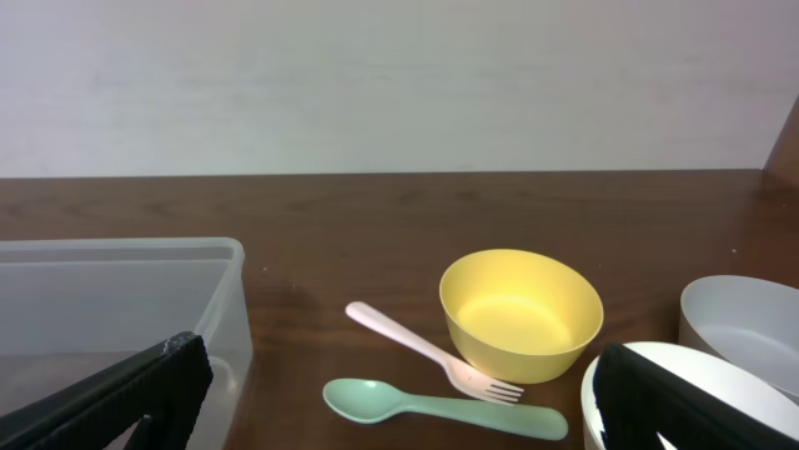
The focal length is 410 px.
The pale green spoon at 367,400 — how much sideways and how much up or down to line up?
0.020 m to the left; 0.151 m down
What lateral offset do the fingertips have to make up to be aligned with the fork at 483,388?
0.061 m to the right
In this image, is the container at 522,305 less than 0.2 m from the tips of the fingers? Return a boolean.
false
What side-to-side motion aligns the claw with the white utensil handle at 365,314?
0.028 m to the left
I'm the arm. In my wrist camera, how far is the fork above or below where I'm pointing?
0.152 m down
Does the white bowl at 705,370 sit on the left-hand side of the gripper in this picture? Return a boolean.
false
If the hand keeps moving straight where it points, how far until the fingertips are level with the fork?
0.139 m
